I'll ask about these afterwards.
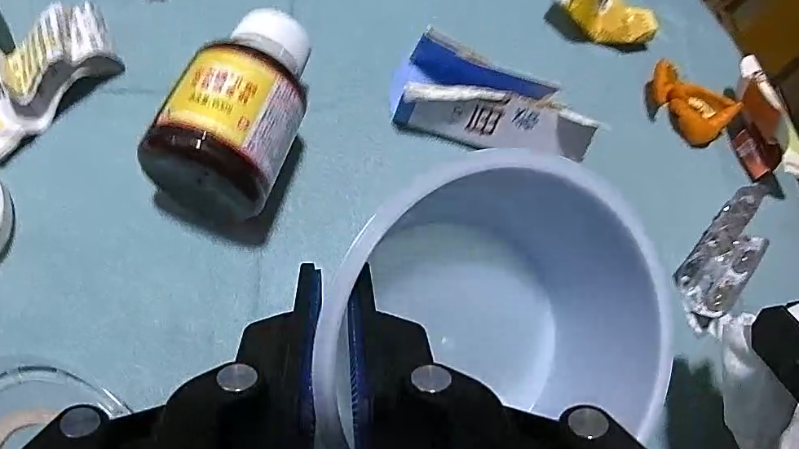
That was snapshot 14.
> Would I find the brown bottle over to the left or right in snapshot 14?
left
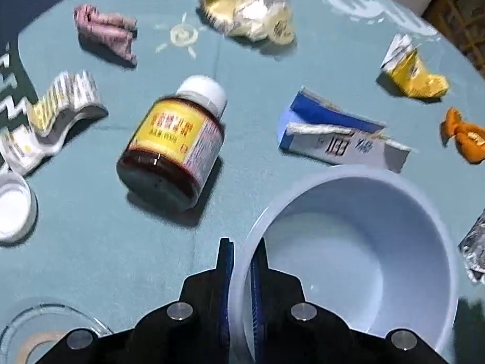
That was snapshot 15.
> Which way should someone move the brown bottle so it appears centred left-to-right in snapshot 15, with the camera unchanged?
right
